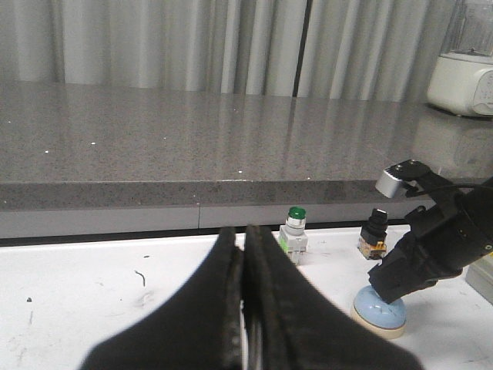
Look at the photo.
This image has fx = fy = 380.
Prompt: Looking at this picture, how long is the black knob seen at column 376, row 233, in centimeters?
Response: ~7.7 centimeters

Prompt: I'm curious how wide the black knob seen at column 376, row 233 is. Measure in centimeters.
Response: ~3.9 centimeters

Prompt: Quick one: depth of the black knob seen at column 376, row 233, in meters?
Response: ~0.564 meters

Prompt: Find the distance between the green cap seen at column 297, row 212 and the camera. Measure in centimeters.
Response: ~52.4 centimeters

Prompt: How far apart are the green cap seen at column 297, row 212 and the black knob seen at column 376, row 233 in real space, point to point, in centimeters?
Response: ~13.3 centimeters

